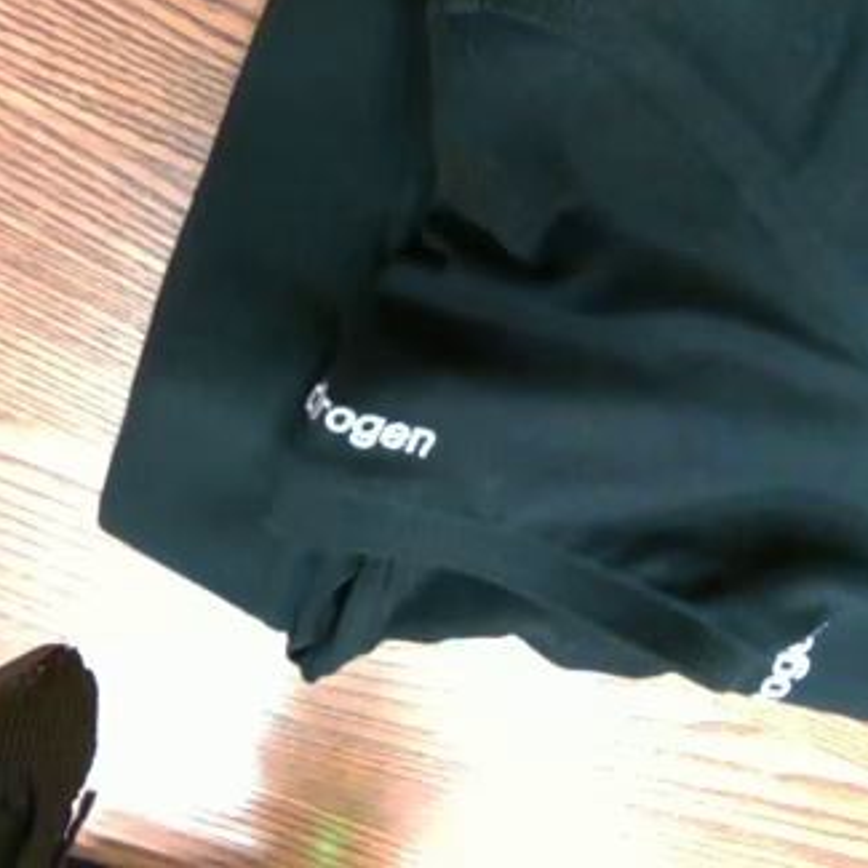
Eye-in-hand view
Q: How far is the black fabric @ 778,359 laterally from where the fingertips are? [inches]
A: 2.7 inches right
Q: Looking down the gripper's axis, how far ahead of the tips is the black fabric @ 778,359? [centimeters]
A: roughly 13.3 centimeters
